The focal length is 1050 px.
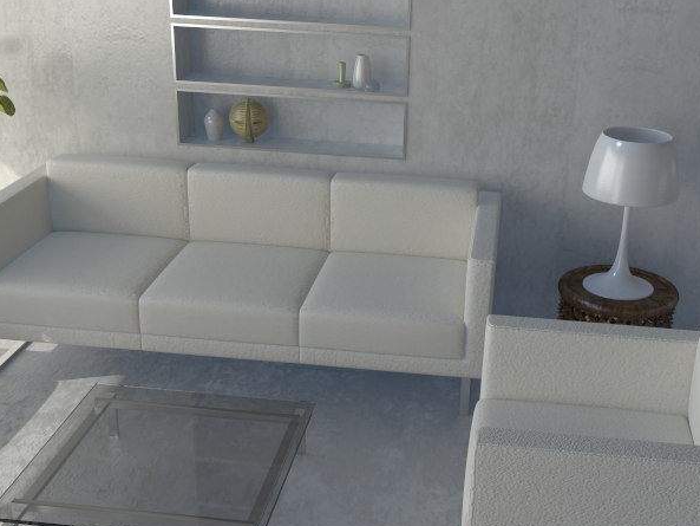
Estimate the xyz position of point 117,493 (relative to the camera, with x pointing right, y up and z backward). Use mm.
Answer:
(-632, -627, -2854)

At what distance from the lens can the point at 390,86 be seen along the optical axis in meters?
4.30

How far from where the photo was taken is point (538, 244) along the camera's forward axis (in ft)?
14.0

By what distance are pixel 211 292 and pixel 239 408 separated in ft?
1.81

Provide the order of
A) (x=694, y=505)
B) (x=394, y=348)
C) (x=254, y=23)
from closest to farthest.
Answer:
(x=694, y=505)
(x=394, y=348)
(x=254, y=23)

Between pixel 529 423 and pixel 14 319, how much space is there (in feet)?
6.38

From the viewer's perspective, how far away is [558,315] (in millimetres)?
3936

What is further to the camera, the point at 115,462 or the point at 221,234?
the point at 221,234

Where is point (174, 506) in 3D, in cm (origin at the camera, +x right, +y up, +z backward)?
(-47, -65, -280)

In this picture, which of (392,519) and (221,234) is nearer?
(392,519)

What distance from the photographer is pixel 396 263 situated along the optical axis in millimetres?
4000

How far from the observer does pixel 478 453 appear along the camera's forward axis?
7.69 ft

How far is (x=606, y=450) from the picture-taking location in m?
2.31

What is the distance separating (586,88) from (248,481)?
81.1 inches

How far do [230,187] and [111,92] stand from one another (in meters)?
0.66

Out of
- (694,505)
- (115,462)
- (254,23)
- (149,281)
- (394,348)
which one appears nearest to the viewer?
(694,505)

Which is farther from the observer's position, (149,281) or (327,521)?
(149,281)

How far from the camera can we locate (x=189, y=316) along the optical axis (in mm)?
3670

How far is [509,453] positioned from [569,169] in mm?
2030

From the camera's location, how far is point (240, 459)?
3.02 meters

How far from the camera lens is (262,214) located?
13.6 feet

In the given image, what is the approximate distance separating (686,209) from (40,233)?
101 inches

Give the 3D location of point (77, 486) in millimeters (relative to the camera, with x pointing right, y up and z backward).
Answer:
(-747, -613, -2886)
